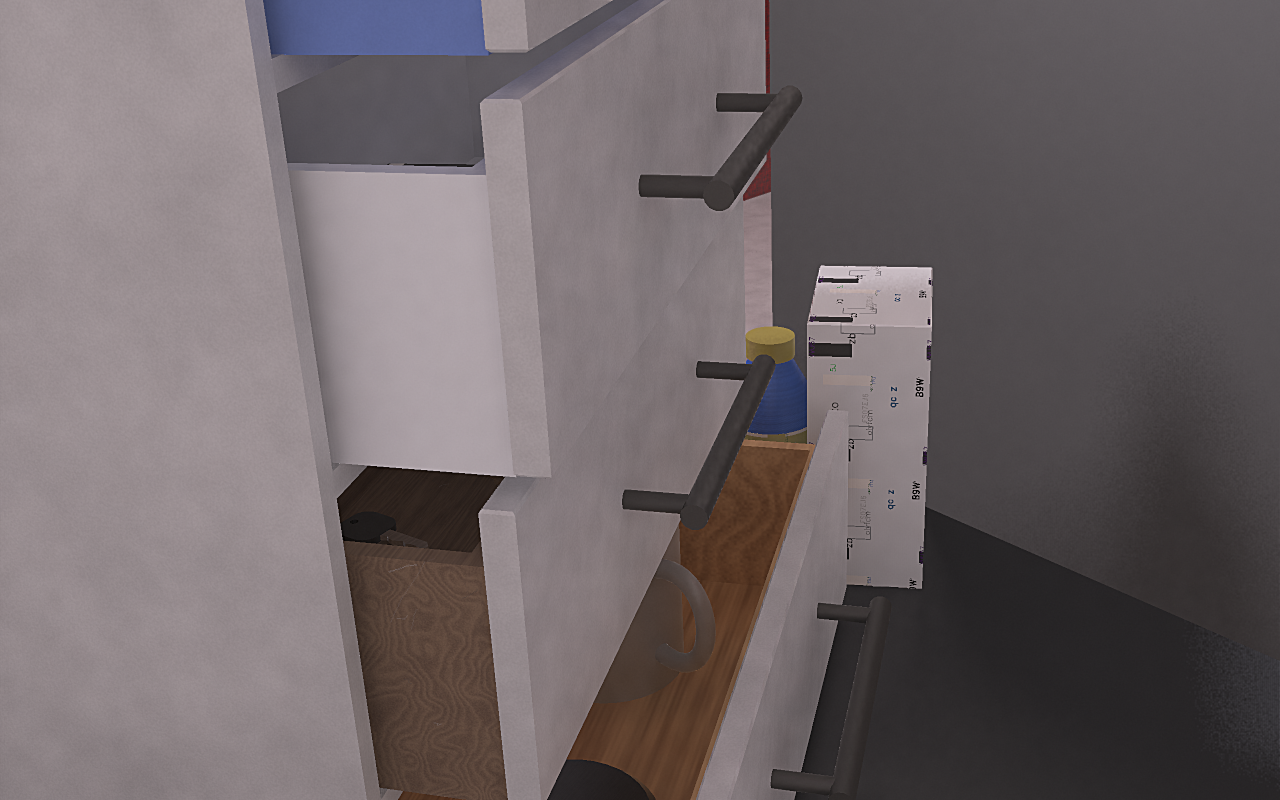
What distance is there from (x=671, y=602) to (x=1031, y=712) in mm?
194

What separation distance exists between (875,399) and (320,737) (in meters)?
0.43

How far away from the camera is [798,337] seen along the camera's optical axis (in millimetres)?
1394

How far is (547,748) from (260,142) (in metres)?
0.22

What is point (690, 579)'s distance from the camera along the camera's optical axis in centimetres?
71.7

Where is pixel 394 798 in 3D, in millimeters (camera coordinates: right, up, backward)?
(-87, -141, -512)

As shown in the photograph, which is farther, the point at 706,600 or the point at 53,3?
the point at 706,600

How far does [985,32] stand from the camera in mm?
1123

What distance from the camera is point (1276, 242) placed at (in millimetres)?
989

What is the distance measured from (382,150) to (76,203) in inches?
10.40

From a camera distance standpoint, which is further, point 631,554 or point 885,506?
point 885,506

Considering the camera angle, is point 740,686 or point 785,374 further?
point 785,374

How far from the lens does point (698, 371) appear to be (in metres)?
0.68

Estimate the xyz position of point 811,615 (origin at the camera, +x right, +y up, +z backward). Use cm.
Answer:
(8.3, -10.4, -70.0)

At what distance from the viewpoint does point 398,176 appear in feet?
1.34

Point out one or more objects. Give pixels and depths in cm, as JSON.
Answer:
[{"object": "box", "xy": [883, 406], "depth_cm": 82.0}]

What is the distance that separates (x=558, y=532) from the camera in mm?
488

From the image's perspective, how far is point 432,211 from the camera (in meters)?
0.41
